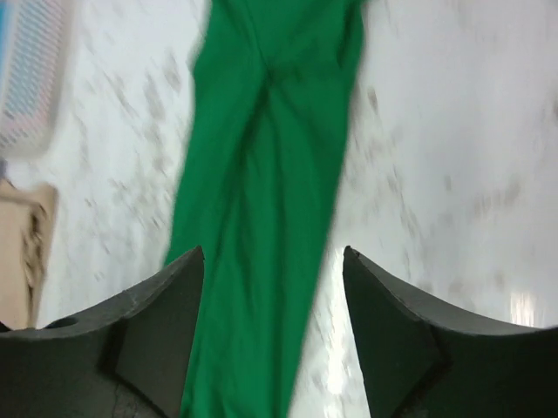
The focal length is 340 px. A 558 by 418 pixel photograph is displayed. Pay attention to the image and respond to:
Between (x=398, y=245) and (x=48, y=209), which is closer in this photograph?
(x=398, y=245)

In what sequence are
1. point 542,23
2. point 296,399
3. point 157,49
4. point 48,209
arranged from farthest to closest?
point 48,209
point 157,49
point 296,399
point 542,23

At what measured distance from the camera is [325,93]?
0.314m

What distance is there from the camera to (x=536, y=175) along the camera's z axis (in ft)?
0.778

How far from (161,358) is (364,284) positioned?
0.219 feet

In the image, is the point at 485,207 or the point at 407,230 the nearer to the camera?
the point at 485,207

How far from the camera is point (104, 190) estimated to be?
490 mm

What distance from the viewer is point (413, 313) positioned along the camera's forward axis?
0.079 meters

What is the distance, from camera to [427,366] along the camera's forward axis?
0.067 m

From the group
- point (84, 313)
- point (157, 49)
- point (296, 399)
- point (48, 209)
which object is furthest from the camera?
point (48, 209)

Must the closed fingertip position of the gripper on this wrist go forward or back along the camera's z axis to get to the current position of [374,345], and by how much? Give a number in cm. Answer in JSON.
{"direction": "back", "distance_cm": 4.6}

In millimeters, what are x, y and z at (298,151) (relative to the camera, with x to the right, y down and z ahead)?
(20, -54, 319)

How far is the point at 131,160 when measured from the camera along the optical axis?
467 millimetres

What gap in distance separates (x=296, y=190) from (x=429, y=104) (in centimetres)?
13.3

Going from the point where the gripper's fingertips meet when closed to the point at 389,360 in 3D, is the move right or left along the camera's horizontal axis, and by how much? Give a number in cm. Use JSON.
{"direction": "right", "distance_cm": 3.2}

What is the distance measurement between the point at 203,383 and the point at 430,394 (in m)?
0.320

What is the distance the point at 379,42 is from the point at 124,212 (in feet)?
1.217

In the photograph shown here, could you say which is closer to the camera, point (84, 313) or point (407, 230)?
point (84, 313)

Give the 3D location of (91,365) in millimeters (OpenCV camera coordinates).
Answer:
(-33, 27, 59)

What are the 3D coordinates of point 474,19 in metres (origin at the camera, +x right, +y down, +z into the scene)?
(0.158, -0.153, 0.270)

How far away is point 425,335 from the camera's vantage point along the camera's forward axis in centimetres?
6.8

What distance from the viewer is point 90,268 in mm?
483

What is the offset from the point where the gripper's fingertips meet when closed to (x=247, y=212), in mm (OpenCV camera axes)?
(-28, -18, 187)

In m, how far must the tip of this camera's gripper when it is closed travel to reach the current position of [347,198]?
0.171

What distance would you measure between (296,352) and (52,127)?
54.0cm

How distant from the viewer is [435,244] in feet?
0.866

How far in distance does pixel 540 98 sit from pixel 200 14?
0.387m
